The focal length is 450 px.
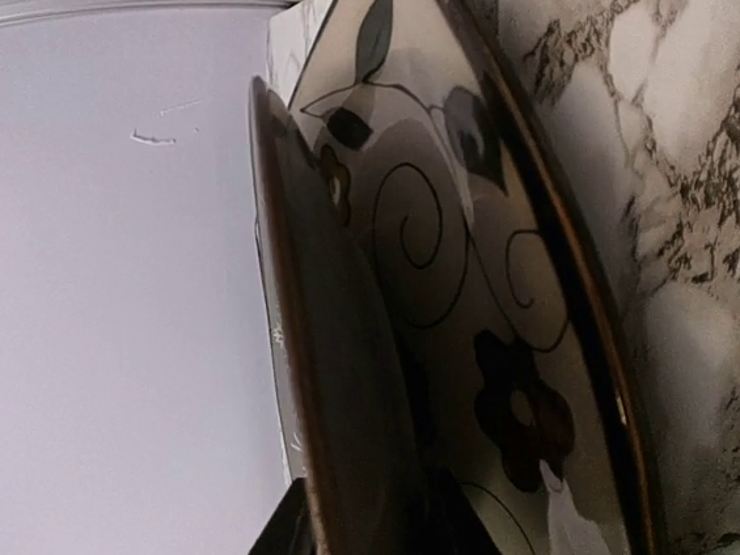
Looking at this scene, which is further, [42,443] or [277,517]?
[42,443]

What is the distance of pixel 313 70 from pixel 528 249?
0.366 feet

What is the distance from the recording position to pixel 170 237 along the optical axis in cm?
33.1

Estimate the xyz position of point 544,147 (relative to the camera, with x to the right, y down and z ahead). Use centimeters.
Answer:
(2.8, -2.0, 6.6)

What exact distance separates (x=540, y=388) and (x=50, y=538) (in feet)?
1.877

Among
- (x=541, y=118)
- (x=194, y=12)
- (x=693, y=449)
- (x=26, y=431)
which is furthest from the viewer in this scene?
(x=26, y=431)

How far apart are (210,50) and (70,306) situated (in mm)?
232

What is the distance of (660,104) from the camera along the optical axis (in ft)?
0.205

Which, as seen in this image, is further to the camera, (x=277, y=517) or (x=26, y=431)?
(x=26, y=431)

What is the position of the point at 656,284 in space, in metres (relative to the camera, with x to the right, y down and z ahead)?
(0.051, 0.002, 0.069)

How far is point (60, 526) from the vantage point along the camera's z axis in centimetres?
37.4

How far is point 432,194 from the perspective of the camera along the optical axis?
0.112 m

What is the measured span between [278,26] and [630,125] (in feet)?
0.812

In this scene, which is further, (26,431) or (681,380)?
(26,431)

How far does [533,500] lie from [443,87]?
93 mm

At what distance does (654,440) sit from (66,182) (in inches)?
14.34

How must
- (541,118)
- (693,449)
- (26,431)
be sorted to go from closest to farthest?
(693,449) → (541,118) → (26,431)

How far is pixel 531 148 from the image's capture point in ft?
0.218

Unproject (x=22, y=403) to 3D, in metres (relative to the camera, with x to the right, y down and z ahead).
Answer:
(-0.315, 0.118, 0.316)

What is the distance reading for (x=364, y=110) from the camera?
0.136 meters

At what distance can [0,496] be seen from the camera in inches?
12.97

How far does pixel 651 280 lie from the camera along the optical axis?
0.071 m

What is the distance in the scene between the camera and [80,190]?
286mm
